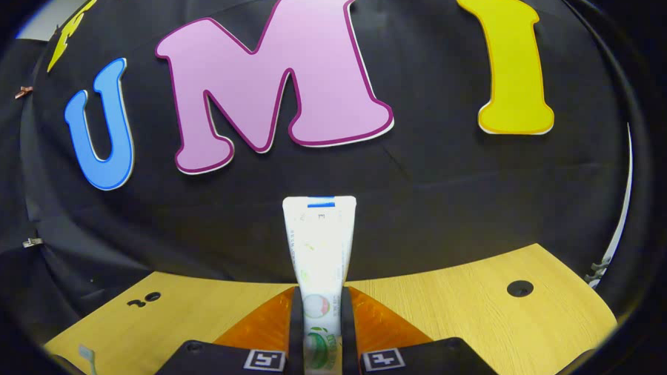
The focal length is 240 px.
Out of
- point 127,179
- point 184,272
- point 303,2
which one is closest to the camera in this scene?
point 303,2

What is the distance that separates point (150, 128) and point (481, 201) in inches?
24.94

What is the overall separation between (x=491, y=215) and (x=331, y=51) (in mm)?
427

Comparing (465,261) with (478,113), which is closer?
(478,113)

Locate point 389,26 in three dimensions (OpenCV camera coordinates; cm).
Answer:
(8.7, -26.5, 26.7)

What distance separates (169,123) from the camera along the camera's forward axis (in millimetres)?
333

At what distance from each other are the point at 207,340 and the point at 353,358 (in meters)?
0.428

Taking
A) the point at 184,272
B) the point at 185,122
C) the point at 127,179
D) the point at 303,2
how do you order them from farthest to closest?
the point at 184,272 → the point at 127,179 → the point at 185,122 → the point at 303,2

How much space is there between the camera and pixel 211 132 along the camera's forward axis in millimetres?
335

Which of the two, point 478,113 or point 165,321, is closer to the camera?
point 478,113

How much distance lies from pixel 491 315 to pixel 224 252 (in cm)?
55.2

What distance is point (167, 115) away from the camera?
327 mm

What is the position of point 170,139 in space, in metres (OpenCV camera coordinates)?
(-0.290, -0.096, 0.347)

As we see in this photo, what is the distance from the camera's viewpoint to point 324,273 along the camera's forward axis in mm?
122

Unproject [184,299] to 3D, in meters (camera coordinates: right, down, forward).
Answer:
(-0.364, 0.324, 0.449)

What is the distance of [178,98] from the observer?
311 mm

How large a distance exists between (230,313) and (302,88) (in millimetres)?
503

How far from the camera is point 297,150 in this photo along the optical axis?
1.157 feet

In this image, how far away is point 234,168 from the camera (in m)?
0.368

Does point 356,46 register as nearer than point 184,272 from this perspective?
Yes

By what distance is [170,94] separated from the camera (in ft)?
1.019

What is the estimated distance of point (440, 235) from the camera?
0.413m

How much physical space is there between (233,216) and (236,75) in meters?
0.282
